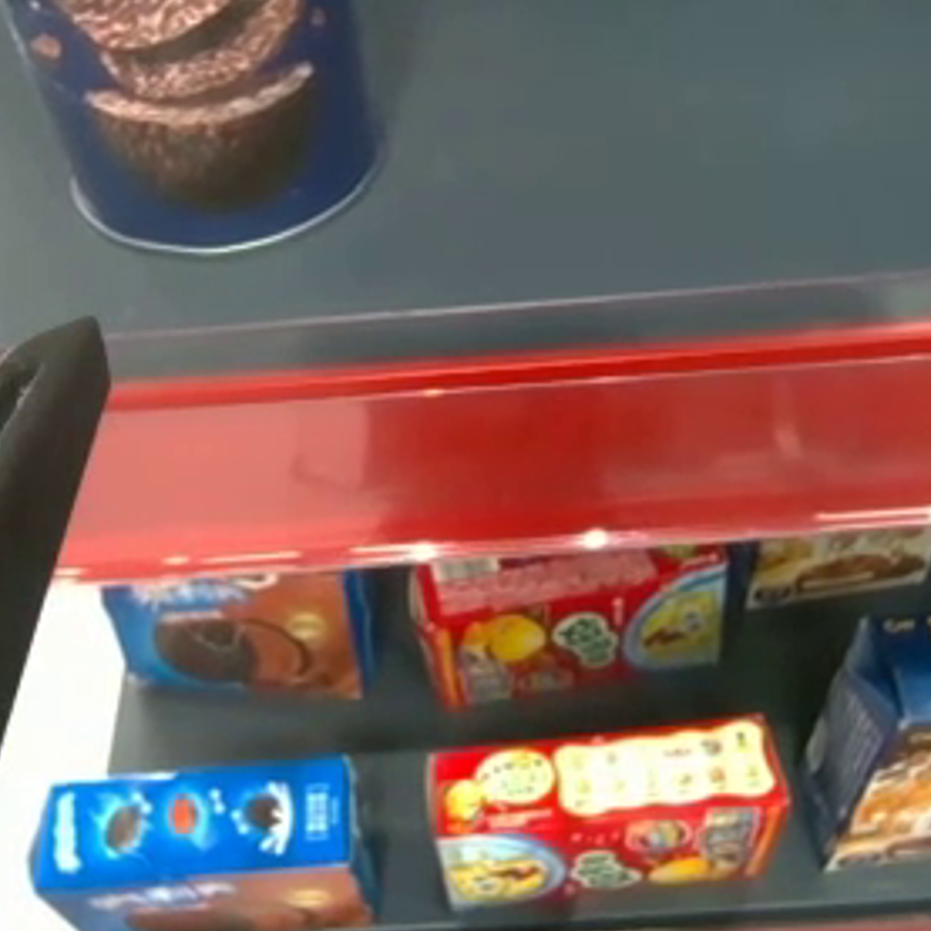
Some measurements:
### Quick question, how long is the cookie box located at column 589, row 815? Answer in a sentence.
At its longest, the cookie box located at column 589, row 815 measures roughly 14.5 cm.

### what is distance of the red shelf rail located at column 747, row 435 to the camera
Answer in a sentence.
Relative to the camera, the red shelf rail located at column 747, row 435 sits at a depth of 20.1 cm.

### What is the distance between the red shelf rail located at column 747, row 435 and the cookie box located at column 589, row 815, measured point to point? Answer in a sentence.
The vector from the red shelf rail located at column 747, row 435 to the cookie box located at column 589, row 815 has a length of 29.7 cm.

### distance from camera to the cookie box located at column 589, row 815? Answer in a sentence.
The range from the camera to the cookie box located at column 589, row 815 is 45.2 cm.

